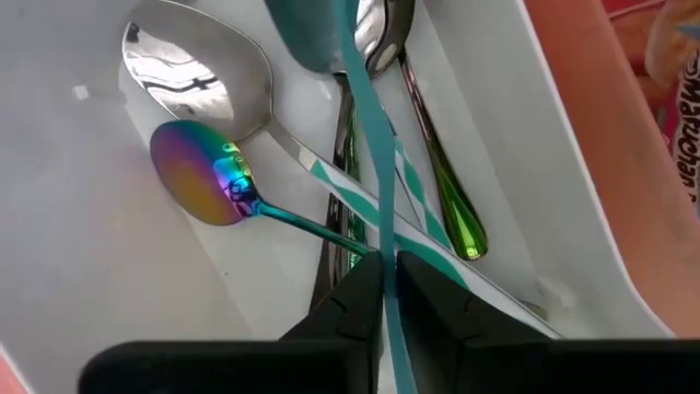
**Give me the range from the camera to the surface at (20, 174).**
9.1cm.

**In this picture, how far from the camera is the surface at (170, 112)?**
12.8cm.

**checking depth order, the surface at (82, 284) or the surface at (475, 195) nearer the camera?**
The surface at (82, 284).

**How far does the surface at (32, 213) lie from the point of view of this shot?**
9.1cm.

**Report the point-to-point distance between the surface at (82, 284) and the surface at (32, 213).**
2.2cm.

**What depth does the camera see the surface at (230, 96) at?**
12.7cm.

